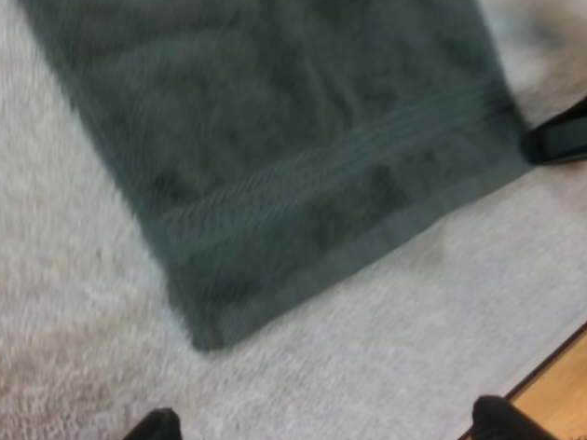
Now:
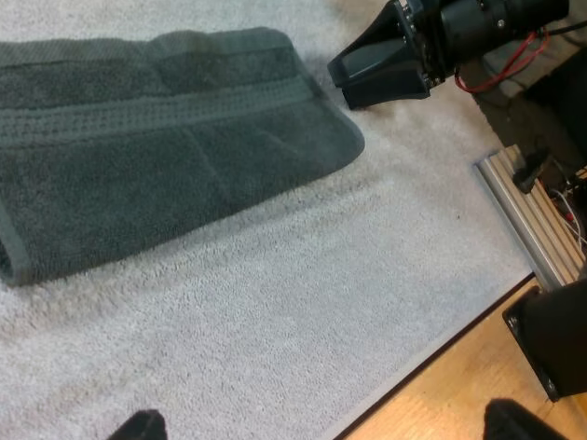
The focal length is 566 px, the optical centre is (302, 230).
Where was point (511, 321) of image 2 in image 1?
out of view
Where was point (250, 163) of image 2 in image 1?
[399, 96]
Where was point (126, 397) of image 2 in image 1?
[264, 387]
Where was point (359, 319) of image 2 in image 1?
[509, 285]
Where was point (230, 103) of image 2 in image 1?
[381, 17]
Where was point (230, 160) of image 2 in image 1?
[377, 94]
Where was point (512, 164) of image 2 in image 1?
out of view
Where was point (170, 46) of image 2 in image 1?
out of view
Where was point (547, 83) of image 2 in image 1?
out of view
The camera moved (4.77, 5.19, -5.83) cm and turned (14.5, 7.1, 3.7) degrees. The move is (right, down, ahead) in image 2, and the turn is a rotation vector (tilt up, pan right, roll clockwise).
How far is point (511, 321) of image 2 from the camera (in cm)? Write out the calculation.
Match in image 1: out of view, so can't triangulate
Estimated depth ≈ 49.2 cm
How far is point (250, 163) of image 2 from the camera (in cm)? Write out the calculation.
Match in image 1: (399, 96)
Lens distortion: small
Corrected for the turn = (399, 96) rotated by (-14.5, -7.1, -3.7) degrees = (322, 239)
Parallax in y = 239 − 163 = 76 px
Pixels from centre = 239 − 230 = 9 px
Depth = (focal length × move down − pixels from centre × move ahead) / parallax = (566 × 5.19 − 9 × (-5.83)) / 76 = (2937.54 − (-52.47)) / 76 = 2990.01 / 76 = 39.3 cm
